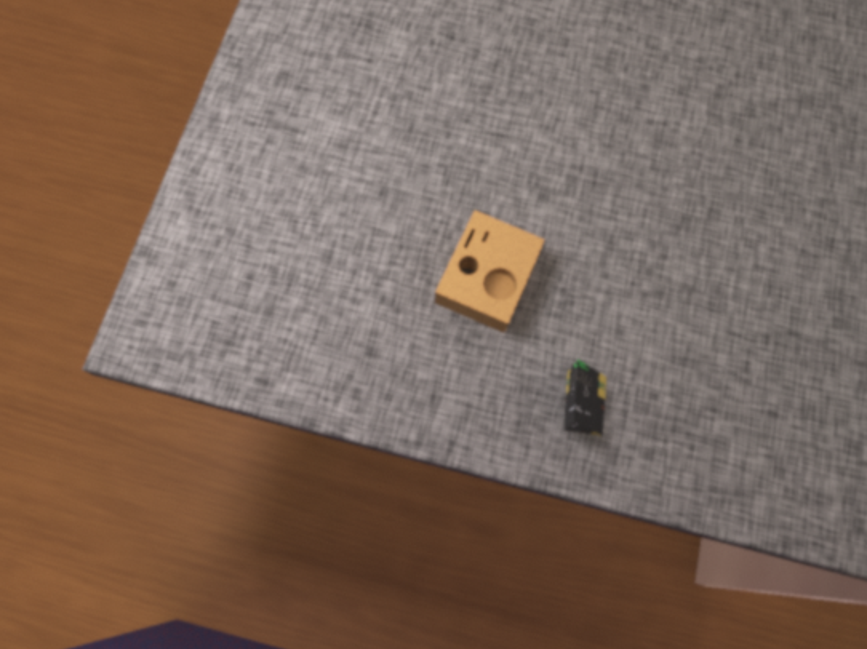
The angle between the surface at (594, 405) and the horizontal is 54 degrees.
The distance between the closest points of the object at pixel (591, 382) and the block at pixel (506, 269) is 8 centimeters.
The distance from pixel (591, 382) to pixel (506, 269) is 15 centimeters.
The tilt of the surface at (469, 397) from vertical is 90 degrees.
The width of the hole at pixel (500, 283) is 4 centimeters.
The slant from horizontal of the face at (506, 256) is 0 degrees.
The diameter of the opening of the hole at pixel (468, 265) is 2 centimeters.
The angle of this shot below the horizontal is 74 degrees.
